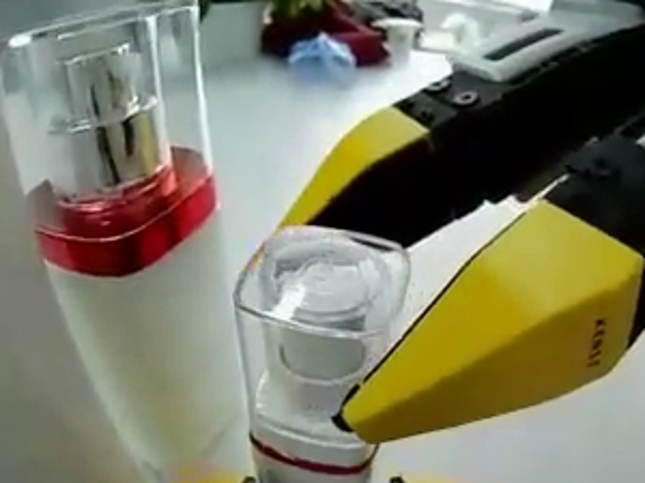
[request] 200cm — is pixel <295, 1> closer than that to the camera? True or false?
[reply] True.
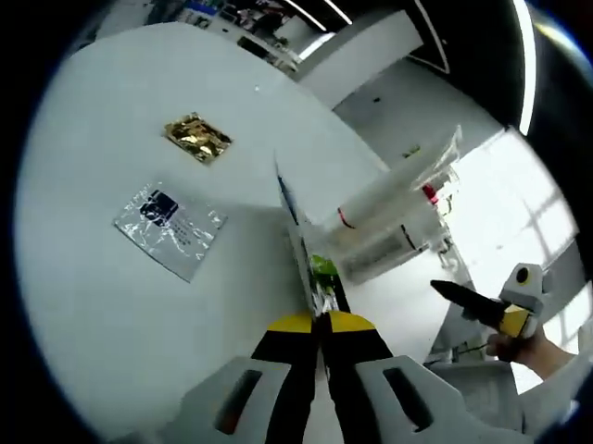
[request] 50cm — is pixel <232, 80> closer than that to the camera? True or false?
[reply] True.
